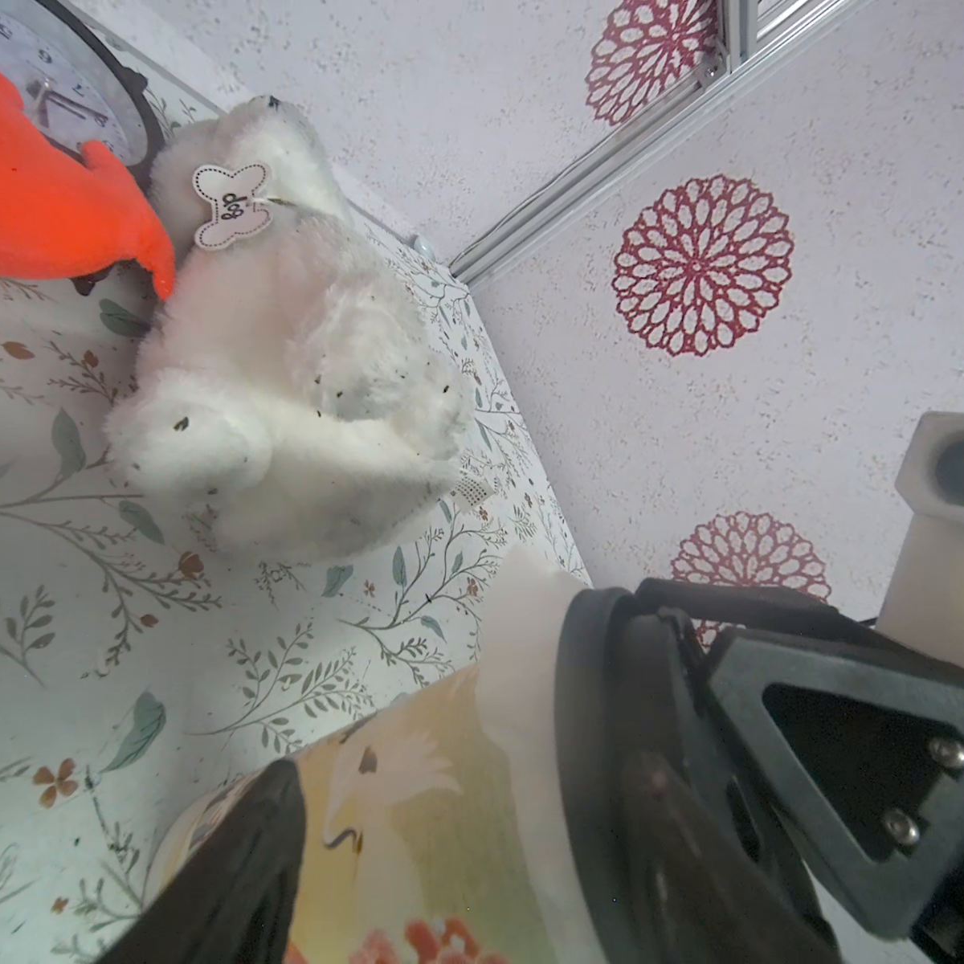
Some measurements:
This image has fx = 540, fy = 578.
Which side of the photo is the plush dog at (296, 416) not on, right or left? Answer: right
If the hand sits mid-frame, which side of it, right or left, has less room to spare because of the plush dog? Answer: left
